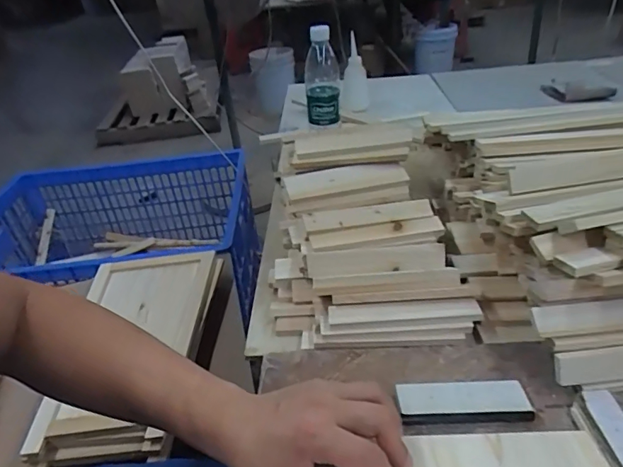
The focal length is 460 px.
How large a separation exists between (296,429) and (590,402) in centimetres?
25.8

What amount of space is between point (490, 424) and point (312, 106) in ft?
2.008

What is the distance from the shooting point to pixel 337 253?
518 mm

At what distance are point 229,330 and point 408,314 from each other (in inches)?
25.14

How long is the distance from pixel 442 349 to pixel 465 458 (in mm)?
121

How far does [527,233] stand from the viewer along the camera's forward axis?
0.457 meters

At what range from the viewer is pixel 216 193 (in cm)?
174.4

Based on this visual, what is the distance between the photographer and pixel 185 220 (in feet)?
5.885

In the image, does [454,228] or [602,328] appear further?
[454,228]

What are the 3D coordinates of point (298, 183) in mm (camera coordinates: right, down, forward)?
(-17, -65, 597)

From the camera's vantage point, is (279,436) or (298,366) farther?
(298,366)

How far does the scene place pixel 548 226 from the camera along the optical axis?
1.453 ft

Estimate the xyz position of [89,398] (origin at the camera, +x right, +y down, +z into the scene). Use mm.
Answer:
(-196, 146, 406)

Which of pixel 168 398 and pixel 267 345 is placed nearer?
pixel 168 398

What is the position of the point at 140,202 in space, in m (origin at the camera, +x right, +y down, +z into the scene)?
(-0.649, -0.120, 1.738)

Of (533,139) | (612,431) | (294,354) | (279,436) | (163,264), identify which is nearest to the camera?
(279,436)

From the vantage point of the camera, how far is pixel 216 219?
1.799m

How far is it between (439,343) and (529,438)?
0.120 meters

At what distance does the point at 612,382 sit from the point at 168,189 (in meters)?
1.563

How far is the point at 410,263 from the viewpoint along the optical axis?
51.2 cm

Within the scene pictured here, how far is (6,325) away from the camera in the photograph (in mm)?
366

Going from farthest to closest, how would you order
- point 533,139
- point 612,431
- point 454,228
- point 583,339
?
1. point 533,139
2. point 454,228
3. point 583,339
4. point 612,431

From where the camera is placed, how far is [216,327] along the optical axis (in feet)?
3.454
